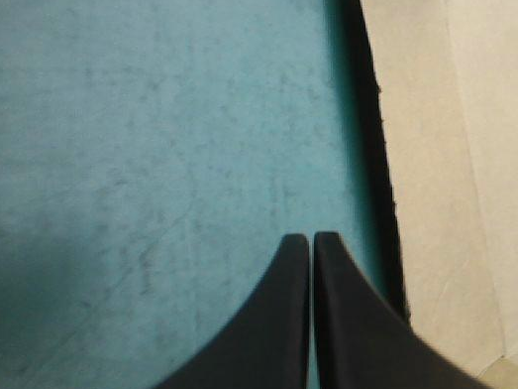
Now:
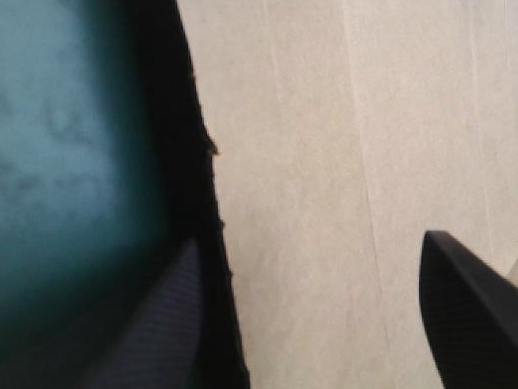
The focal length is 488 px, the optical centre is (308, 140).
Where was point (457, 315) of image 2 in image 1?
on the gripper
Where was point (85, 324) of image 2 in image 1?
on the gripper
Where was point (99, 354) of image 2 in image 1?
on the gripper
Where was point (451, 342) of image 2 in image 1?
on the gripper
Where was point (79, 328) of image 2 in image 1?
on the gripper
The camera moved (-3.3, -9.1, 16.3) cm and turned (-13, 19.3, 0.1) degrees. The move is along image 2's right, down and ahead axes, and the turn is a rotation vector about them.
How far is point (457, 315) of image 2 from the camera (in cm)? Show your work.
Same point in image 1: it moves with the camera, so can't triangulate
Depth ≈ 9.6 cm
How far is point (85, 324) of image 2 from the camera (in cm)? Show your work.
Same point in image 1: it moves with the camera, so can't triangulate
Depth ≈ 7.9 cm
